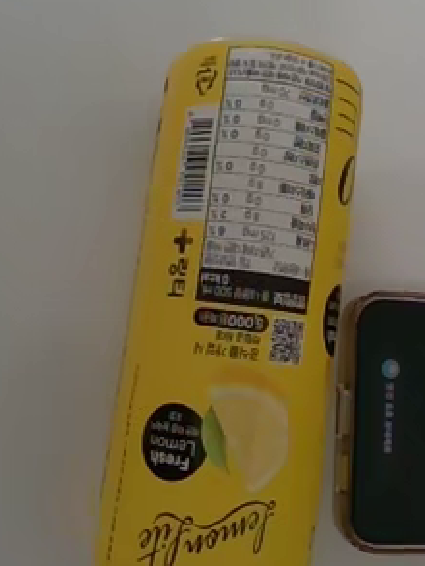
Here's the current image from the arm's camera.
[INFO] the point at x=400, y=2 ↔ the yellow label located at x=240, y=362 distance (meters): 0.173
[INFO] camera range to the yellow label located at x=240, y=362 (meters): 0.203
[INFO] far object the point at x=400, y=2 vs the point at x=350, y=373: point at x=400, y=2
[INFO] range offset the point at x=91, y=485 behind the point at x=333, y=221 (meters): 0.041
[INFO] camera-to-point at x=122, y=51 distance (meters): 0.267
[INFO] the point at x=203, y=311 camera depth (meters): 0.205
